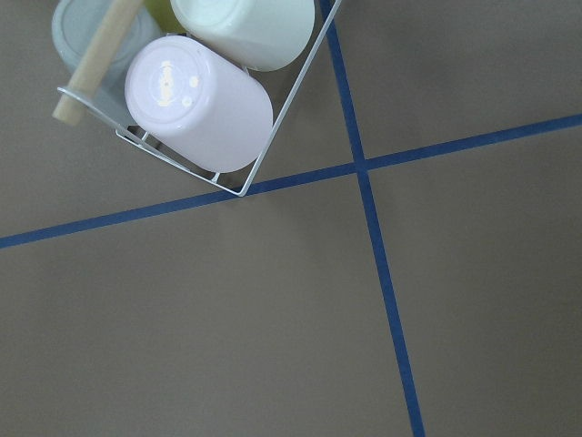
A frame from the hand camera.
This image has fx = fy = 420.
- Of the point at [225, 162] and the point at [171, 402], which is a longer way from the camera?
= point at [171, 402]
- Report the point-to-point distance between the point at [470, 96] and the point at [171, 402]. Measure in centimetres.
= 38.6
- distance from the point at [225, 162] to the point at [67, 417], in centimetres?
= 29.3
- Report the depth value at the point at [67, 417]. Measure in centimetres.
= 39.0
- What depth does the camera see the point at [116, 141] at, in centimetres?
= 40.5
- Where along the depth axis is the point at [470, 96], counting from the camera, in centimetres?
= 37.9
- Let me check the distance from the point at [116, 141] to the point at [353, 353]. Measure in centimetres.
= 29.5
